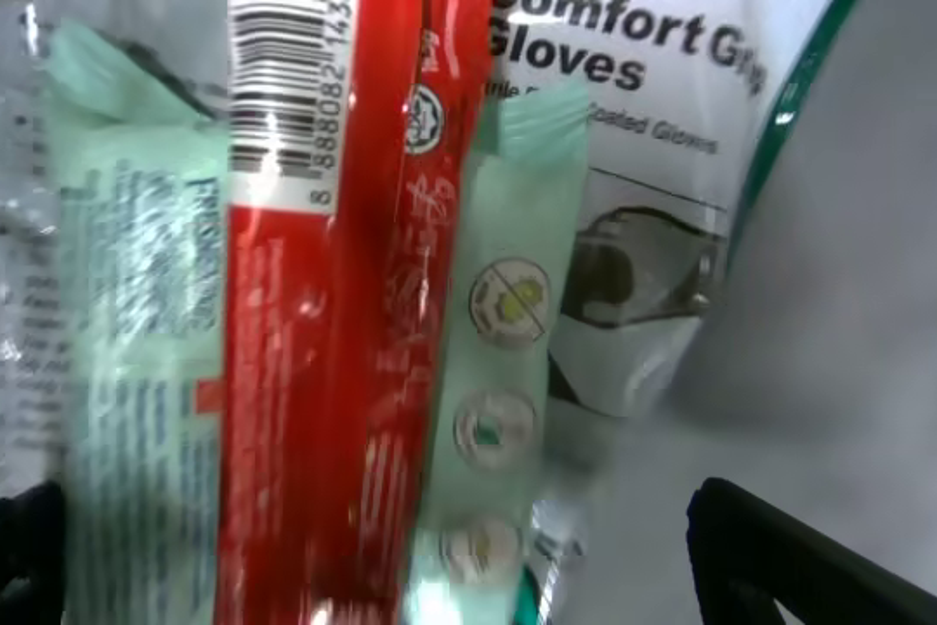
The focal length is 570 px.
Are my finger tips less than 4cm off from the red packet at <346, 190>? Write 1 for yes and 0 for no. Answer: 0
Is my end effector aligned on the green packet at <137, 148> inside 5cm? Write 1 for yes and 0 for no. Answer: 0
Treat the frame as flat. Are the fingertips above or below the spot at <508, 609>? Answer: above
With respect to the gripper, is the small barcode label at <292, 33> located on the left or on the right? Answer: left
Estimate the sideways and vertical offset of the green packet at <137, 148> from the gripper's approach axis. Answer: left by 3.3cm and up by 5.9cm
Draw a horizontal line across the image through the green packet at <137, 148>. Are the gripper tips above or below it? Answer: below
